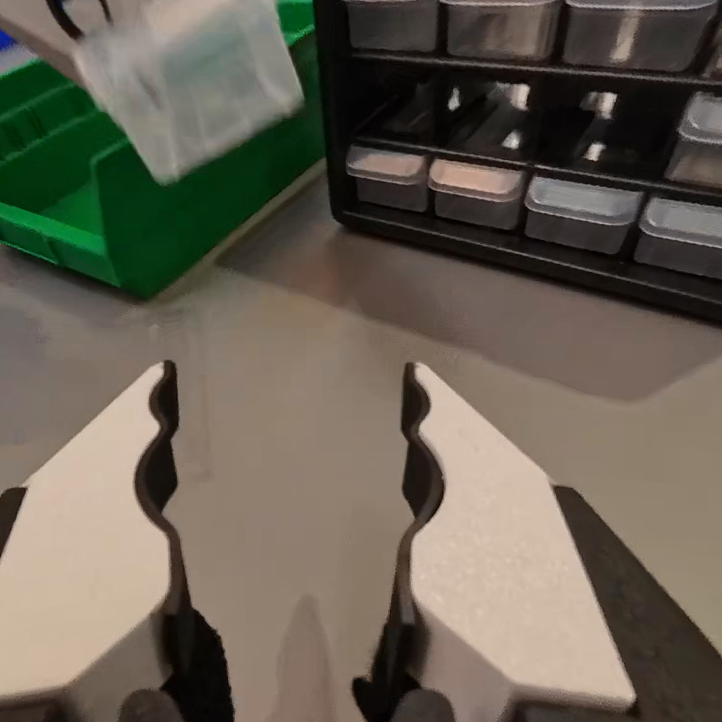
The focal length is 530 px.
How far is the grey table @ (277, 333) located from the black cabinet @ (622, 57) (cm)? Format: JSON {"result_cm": 21.4}
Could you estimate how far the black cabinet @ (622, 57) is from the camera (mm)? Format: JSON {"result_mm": 276}
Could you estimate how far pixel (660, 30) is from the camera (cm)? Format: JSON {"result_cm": 26.2}
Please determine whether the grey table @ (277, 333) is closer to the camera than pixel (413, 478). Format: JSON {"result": false}
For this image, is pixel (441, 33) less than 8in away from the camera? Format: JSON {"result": false}
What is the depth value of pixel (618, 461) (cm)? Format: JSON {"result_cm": 25.7}
